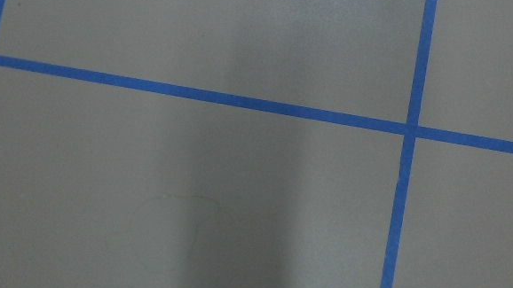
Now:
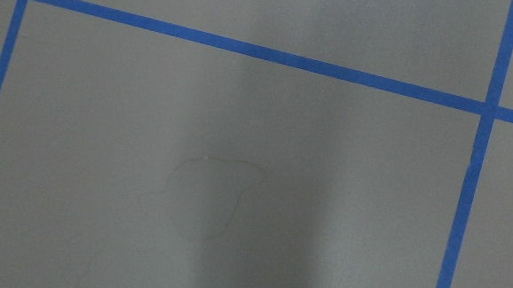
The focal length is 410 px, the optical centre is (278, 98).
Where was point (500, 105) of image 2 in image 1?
[419, 124]
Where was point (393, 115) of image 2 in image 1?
[328, 142]
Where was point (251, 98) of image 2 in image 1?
[202, 138]
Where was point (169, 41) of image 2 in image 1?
[123, 92]
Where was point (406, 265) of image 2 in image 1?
[352, 275]
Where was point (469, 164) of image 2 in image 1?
[398, 179]
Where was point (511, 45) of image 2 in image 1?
[424, 72]
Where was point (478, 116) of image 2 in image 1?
[402, 136]
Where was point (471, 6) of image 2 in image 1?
[387, 41]
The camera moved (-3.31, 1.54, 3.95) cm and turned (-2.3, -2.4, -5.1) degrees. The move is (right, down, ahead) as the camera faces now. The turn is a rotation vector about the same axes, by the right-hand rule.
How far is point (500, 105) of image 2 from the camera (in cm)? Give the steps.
Match in image 1: (419, 124)
Lens distortion: small
Corrected for the turn = (419, 124) rotated by (2.3, 2.4, 5.1) degrees = (436, 121)
Shift in x = 436 - 500 = -64 px
Pixels from centre = 436 - 278 = 158 px
Depth = (focal length * move right - pixels from centre * move ahead) / shift = (410 * (-3.31) - 158 * 3.95) / (-64) = (-1357.1 - 624.1) / (-64) = -1981.2 / (-64) = 31.0 cm
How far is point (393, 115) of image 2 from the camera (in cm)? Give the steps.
Match in image 1: (328, 142)
Lens distortion: small
Corrected for the turn = (328, 142) rotated by (2.3, 2.4, 5.1) degrees = (342, 131)
Shift in x = 342 - 393 = -51 px
Pixels from centre = 342 - 278 = 64 px
Depth = (focal length * move right - pixels from centre * move ahead) / shift = (410 * (-3.31) - 64 * 3.95) / (-51) = (-1357.1 - 252.8) / (-51) = -1609.9 / (-51) = 31.6 cm
